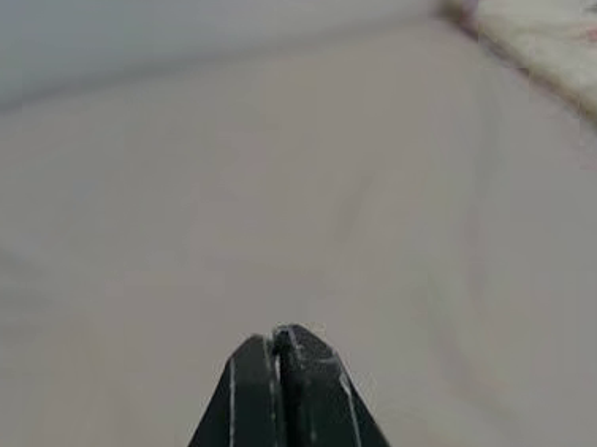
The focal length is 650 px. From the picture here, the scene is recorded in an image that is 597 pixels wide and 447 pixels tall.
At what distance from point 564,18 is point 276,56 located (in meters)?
0.373

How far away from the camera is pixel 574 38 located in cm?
84.5

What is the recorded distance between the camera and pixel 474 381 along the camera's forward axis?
0.513 meters

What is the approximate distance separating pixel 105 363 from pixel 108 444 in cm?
7.4

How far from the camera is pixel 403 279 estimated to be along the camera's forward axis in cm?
59.3

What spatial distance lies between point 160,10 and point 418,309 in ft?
1.714

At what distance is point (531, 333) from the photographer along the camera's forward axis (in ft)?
1.804

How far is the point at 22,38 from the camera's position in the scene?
2.587ft

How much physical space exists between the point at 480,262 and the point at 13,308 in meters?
0.428

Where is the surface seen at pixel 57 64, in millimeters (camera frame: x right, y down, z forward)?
(-313, -208, 822)

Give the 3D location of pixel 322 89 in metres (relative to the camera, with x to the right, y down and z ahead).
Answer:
(0.029, -0.172, 0.848)

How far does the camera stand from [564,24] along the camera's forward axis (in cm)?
86.7

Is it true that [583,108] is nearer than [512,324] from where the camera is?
No

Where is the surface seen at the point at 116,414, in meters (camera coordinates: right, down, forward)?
(-0.140, 0.147, 0.483)

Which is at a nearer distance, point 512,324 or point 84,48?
point 512,324

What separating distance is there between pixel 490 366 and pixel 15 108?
65.6cm

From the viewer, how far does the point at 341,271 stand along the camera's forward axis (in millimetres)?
600

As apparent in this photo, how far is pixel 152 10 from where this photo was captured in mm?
830

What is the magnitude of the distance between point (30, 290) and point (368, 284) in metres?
0.310

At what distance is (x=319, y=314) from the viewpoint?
0.561 meters
